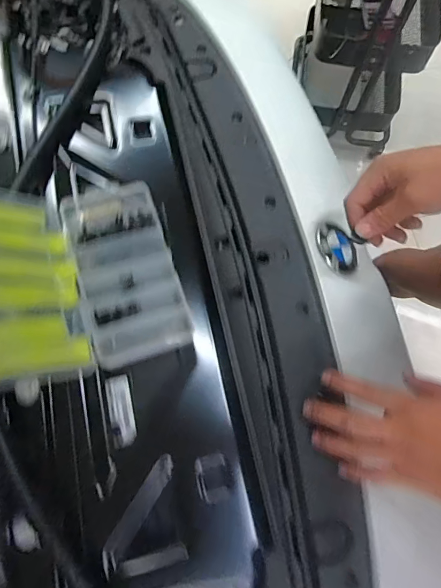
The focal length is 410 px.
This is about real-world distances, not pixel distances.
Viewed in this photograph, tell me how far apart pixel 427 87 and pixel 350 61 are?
2.206 ft

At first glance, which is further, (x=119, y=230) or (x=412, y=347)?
(x=412, y=347)

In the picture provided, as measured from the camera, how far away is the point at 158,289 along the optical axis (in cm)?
46.3

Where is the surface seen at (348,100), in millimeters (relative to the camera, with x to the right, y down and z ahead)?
(365, -556, 1133)

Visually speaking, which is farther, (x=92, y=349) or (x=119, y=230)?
(x=119, y=230)

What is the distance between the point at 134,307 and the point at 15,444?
17.4cm

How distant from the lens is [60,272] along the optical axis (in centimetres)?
43.4

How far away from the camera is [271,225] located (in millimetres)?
487

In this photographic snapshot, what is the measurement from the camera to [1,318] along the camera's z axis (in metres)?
0.374

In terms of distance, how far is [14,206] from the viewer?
1.424ft

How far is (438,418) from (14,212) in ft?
1.495

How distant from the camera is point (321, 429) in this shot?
398mm

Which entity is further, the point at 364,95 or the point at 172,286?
the point at 364,95

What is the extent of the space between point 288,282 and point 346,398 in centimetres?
14.2

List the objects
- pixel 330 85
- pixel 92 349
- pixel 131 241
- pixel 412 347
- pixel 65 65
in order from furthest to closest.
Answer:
1. pixel 412 347
2. pixel 330 85
3. pixel 65 65
4. pixel 131 241
5. pixel 92 349

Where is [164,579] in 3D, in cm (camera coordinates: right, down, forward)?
(-5.3, 26.9, 39.6)

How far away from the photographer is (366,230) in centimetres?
39.8

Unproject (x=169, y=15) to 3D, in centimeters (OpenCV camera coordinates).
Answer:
(-7.6, -41.2, 58.3)

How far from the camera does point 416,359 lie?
1254 millimetres

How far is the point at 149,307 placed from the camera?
45.5cm

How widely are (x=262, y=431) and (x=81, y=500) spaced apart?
0.190 meters

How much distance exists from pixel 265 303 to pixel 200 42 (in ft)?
1.291

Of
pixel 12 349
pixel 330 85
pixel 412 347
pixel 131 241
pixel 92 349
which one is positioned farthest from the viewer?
pixel 412 347
